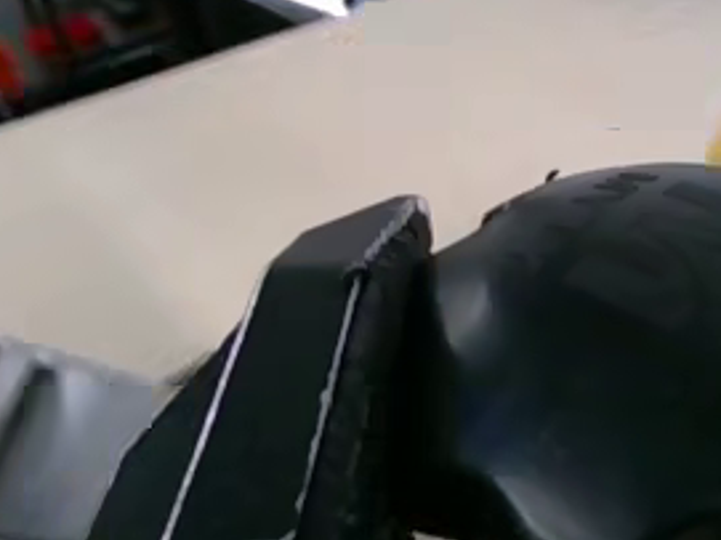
In this picture, how far from the camera is the spot at pixel <552, 352>? Reply in plain English. Relative to the camera, the spot at pixel <552, 352> sits at a depth of 0.07 metres.
Can you tell how far the spot at pixel <706, 387> is from the camera? Reply in plain English. The photo places the spot at pixel <706, 387> at a depth of 0.07 metres.
Find out if the spot at pixel <168, 517> is farther than 0.028 metres from the camera Yes.
Less than 0.1 metres from the camera: is that where the spot at pixel <395, 299> is? Yes.
